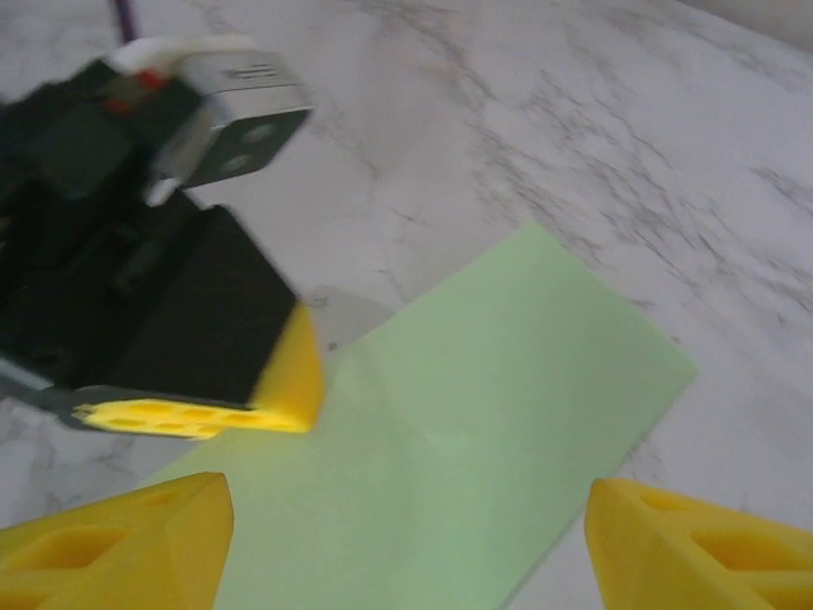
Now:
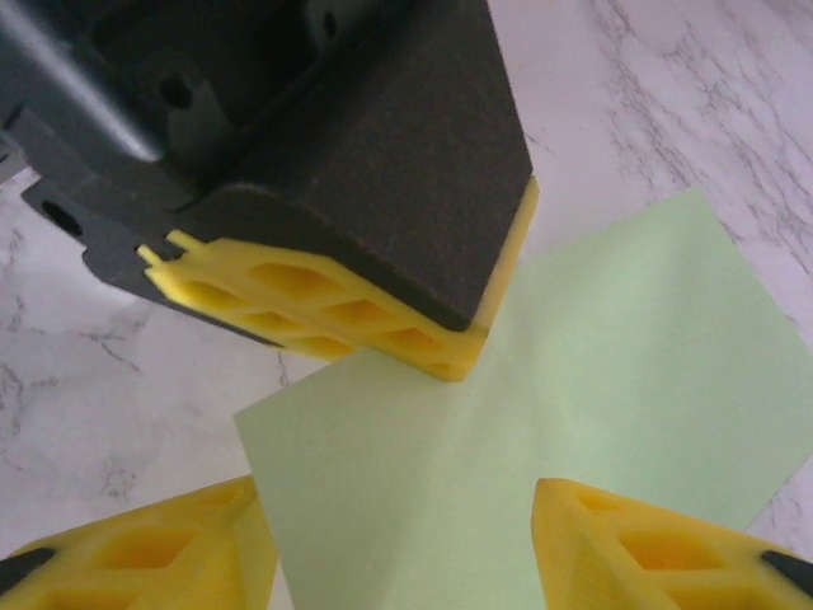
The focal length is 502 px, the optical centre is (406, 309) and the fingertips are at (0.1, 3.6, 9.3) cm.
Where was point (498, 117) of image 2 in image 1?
[255, 282]
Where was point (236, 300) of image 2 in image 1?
[141, 422]
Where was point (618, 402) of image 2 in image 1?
[483, 413]
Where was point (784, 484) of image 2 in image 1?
[642, 443]
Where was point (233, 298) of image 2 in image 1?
[138, 421]
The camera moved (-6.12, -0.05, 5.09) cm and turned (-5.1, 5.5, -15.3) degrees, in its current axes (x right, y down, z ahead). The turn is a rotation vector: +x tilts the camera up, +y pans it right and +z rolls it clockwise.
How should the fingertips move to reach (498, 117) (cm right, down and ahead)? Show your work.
In image 1: (255, 282)
Lens distortion: small
Without the rotation = (255, 282) rotated by (5.1, -5.5, 15.3) degrees = (218, 188)
Disparity in x = 218 - 498 = -280 px
Pixels from centre = 218 - 406 = -188 px
Depth = (focal length × move right - pixels from centre × move ahead) / disparity = (502 × (-6.12) - (-188) × 5.09) / (-280) = (-3072.24 - (-956.92)) / (-280) = -2115.32 / (-280) = 7.6 cm
Right of the camera = (x - centre x) × depth / focal length = (498 - 406) × 7.6 / 502 = 1.4 cm
Down from the camera = (y - centre y) × depth / focal length = (117 - 309) × 7.6 / 502 = -2.9 cm
Offset = (right, down, depth) - fingertips = (1.4, -2.9, 7.6) - (0.1, 3.6, 9.3) = (1.3, -6.5, -1.7) cm
Between the fingers? no
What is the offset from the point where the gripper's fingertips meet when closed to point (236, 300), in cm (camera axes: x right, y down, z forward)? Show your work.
In image 1: (141, 422)
Lens distortion: small
Without the rotation = (141, 422) rotated by (5.1, -5.5, 15.3) degrees = (63, 298)
Disparity in x = 63 - 236 = -173 px
Pixels from centre = 63 - 406 = -343 px
Depth = (focal length × move right - pixels from centre × move ahead) / disparity = (502 × (-6.12) - (-343) × 5.09) / (-173) = (-3072.24 - (-1745.87)) / (-173) = -1326.37 / (-173) = 7.7 cm
Right of the camera = (x - centre x) × depth / focal length = (236 - 406) × 7.7 / 502 = -2.6 cm
Down from the camera = (y - centre y) × depth / focal length = (300 - 309) × 7.7 / 502 = -0.1 cm
Offset = (right, down, depth) - fingertips = (-2.6, -0.1, 7.7) - (0.1, 3.6, 9.3) = (-2.7, -3.7, -1.6) cm
Between the fingers? no
